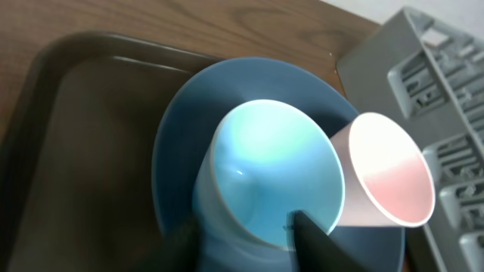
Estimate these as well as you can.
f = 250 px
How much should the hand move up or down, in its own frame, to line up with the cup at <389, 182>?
0.038 metres down
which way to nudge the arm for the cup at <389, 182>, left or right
Right
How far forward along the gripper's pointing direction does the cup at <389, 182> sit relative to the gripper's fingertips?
~0.077 metres
